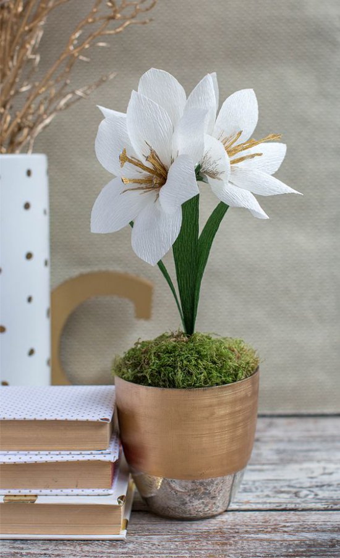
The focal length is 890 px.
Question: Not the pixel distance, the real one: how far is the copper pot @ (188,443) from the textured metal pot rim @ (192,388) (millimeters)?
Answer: ~44mm

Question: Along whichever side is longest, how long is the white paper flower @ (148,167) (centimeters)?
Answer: Probably 13.9cm.

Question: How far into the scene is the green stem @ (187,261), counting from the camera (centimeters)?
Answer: Somewhere near 71.7cm.

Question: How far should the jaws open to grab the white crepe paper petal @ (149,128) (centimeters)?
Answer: About 3.3cm.

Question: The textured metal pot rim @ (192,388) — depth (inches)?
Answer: Its depth is about 26.9in.

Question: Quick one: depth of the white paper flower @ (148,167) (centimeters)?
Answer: The white paper flower @ (148,167) sits about 68.1cm away.

